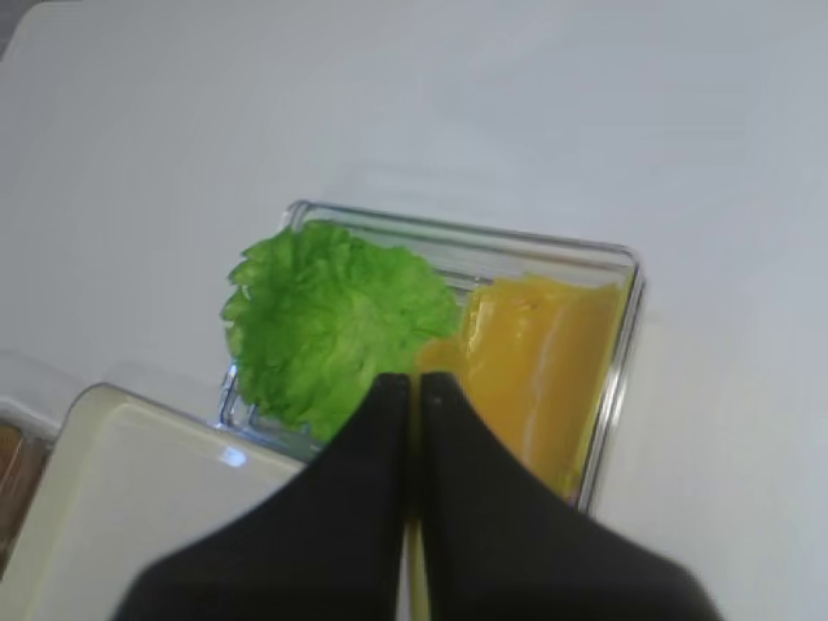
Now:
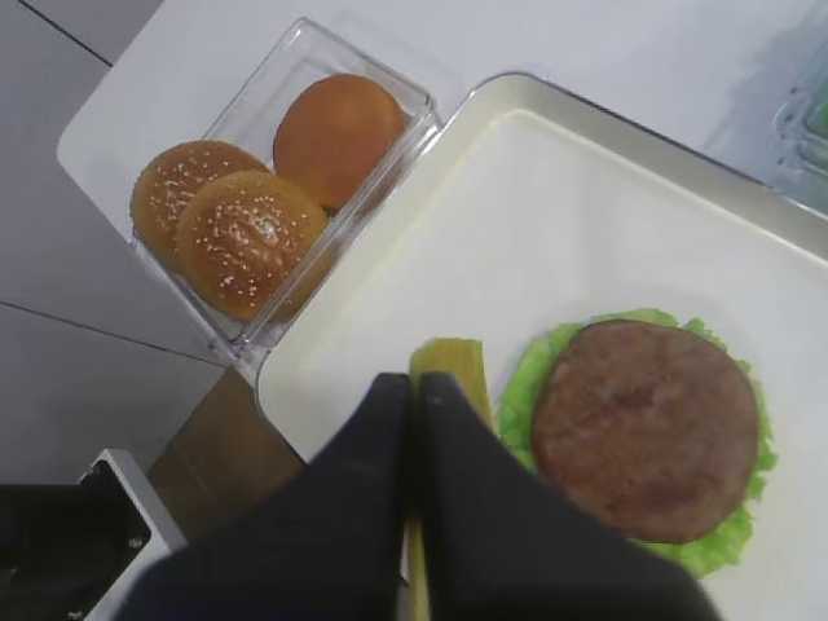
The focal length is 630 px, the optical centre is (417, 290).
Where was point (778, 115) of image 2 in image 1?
[220, 412]
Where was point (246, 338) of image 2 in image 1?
out of view
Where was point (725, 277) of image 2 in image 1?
hidden
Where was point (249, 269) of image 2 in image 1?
out of view
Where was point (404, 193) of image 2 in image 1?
[36, 515]
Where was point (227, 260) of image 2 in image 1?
out of view
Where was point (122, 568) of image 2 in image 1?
out of view
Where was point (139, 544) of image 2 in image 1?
out of view
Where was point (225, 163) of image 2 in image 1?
out of view
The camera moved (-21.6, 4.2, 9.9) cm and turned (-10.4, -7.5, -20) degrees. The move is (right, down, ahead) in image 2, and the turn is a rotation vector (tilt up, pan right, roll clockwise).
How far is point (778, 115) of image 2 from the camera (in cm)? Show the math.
Same point in image 1: (220, 412)
Lens distortion: small
Without the rotation = (220, 412) rotated by (10.4, 7.5, 20) degrees = (299, 239)
Disparity in x = 299 − 778 = -479 px
Pixels from centre = 299 − 417 = -118 px
Depth = (focal length × move right − pixels from centre × move ahead) ÷ disparity = (630 × (-21.6) − (-118) × 9.9) ÷ (-479) = (-13608 − (-1168.2)) ÷ (-479) = -12439.8 ÷ (-479) = 26.0 cm
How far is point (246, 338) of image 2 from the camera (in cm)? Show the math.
Same point in image 1: out of view, so can't triangulate
Depth by eye ≈ 36.9 cm
